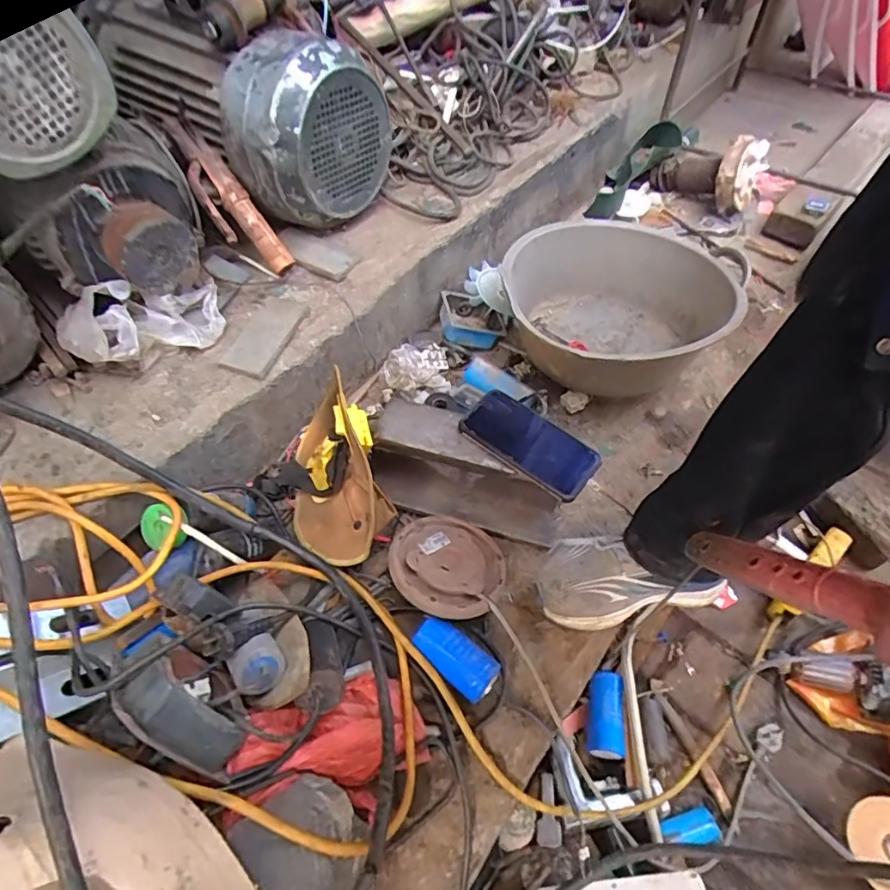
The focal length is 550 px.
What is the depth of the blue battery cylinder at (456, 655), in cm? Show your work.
Opposite edges: (419, 625), (491, 690)
Physical span across the line of sight: about 11.0 cm
Span in pixels = sqrt((491 - 419)^2 + (690 - 625)^2) = 97 px
Distance from the camera = focal length * physical span / span in pixels = 550 * 11.0 / 97 = 62.4 cm
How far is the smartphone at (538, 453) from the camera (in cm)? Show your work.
Opposite edges: (473, 407), (588, 482)
Physical span across the line of sight: about 16.6 cm
Span in pixels = sqrt((588 - 473)^2 + (482 - 407)^2) = 137 px
Distance from the camera = focal length * physical span / span in pixels = 550 * 16.6 / 137 = 66.6 cm
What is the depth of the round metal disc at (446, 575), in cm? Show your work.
Opposite edges: (388, 568), (505, 568)
Physical span across the line of sight: about 14.5 cm
Span in pixels = 505 - 388 = 117 px
Distance from the camera = focal length * physical span / span in pixels = 550 * 14.5 / 117 = 68.2 cm
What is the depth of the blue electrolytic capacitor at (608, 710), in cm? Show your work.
Opposite edges: (604, 670), (607, 760)
Physical span across the line of sight: about 12.0 cm
Span in pixels = sqrt((607 - 604)^2 + (760 - 670)^2) = 90 px
Distance from the camera = focal length * physical span / span in pixels = 550 * 12.0 / 90 = 73.3 cm
